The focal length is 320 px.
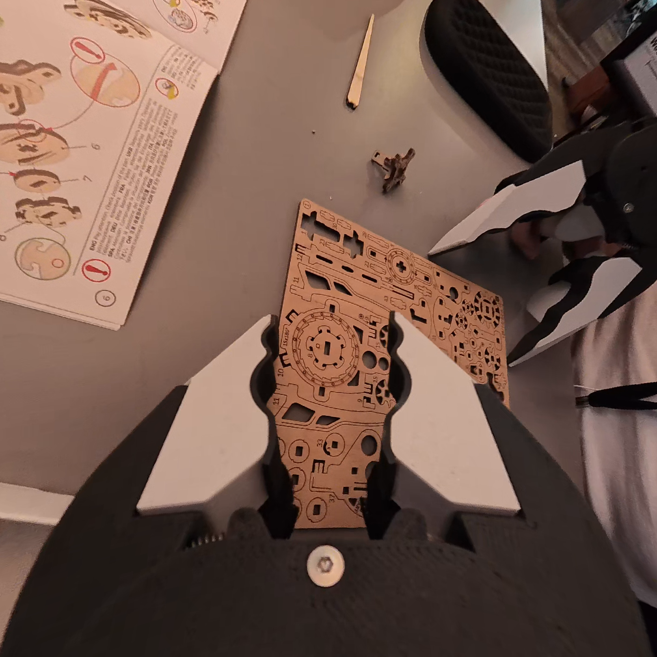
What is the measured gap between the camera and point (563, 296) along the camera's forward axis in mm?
239

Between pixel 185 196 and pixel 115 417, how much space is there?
0.10 metres

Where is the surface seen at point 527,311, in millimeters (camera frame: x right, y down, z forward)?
(176, -14, 277)

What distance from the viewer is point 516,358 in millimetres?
232

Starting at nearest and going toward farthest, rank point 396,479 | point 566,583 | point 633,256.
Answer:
1. point 566,583
2. point 396,479
3. point 633,256

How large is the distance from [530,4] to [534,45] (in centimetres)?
9.6

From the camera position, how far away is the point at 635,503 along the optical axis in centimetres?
23.7

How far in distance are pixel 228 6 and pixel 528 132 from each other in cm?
29.0

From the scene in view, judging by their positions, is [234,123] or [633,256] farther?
[633,256]

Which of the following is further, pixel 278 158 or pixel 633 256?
pixel 633 256

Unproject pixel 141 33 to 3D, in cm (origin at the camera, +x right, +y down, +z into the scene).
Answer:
(-8.1, -12.8, 14.8)

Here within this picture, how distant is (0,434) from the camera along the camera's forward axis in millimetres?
101

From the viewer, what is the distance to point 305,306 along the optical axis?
16.7cm

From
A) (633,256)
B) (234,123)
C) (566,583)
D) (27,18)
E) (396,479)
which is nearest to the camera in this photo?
(566,583)

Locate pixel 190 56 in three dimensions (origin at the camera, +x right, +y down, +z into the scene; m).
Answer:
(-0.065, -0.130, 0.161)

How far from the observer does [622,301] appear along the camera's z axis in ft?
0.70

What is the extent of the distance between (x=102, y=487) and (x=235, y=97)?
7.75 inches

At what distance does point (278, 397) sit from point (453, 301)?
0.485 feet

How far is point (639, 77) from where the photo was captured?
22.75 inches

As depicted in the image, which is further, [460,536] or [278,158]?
[278,158]

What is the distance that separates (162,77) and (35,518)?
0.17 m

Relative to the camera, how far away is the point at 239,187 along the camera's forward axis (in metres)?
0.17

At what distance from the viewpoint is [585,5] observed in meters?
2.87
